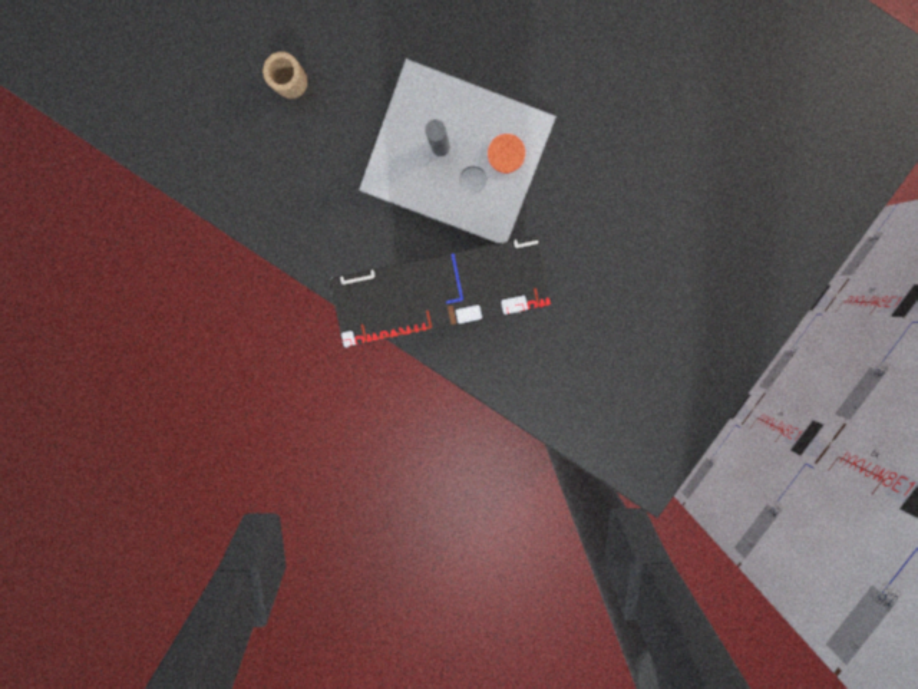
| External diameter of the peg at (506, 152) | 3.5 cm |
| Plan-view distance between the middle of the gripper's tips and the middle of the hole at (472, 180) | 15.2 cm |
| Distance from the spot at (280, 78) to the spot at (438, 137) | 18.4 cm |
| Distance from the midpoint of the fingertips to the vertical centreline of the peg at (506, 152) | 17.7 cm |
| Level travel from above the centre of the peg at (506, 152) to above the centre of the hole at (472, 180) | 3.9 cm |
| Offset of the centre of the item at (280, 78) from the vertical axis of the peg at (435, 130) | 15.6 cm |
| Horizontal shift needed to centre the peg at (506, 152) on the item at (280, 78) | 21.6 cm |
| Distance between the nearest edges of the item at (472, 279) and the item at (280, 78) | 19.7 cm |
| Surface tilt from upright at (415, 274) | 90 deg |
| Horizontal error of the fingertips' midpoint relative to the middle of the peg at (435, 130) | 18.5 cm |
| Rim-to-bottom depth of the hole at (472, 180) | 0.9 cm |
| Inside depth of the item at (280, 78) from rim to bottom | 2.6 cm |
